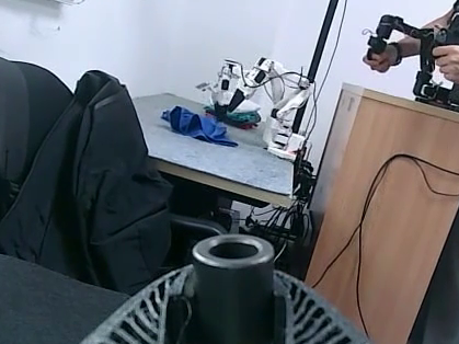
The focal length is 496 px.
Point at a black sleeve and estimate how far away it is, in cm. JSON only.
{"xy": [232, 311], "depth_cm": 11.7}
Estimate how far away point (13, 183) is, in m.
0.656
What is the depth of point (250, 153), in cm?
114.2
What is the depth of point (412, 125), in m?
1.010
